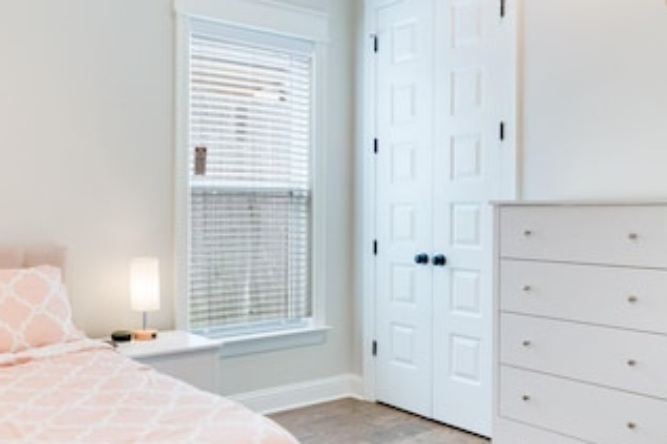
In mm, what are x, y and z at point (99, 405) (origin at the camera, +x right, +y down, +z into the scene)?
(-696, 542, 1857)

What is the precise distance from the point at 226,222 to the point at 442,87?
4.87 feet

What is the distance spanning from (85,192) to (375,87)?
1.94m

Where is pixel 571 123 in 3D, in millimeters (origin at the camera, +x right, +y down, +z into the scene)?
(1139, -482, 3225)

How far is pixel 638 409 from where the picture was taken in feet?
8.06

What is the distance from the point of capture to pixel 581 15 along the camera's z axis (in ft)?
10.4

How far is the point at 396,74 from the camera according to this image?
4020mm

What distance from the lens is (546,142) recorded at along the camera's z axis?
3.32 m

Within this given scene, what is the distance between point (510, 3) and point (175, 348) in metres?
2.44

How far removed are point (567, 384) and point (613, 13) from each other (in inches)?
66.4

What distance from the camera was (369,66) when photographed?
4.19 meters

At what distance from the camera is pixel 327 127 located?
4198 millimetres

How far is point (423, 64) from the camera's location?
152 inches

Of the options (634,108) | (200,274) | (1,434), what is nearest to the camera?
(1,434)

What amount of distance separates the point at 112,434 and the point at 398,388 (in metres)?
2.67

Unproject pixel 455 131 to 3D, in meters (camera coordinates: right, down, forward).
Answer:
(0.67, -0.51, 3.69)

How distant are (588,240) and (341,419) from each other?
1.90 metres

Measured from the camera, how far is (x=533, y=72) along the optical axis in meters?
3.35

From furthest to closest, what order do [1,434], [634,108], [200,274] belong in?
[200,274] > [634,108] > [1,434]

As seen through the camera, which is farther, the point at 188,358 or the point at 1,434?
the point at 188,358

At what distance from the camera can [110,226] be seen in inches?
131

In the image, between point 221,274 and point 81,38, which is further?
point 221,274

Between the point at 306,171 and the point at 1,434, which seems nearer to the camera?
the point at 1,434
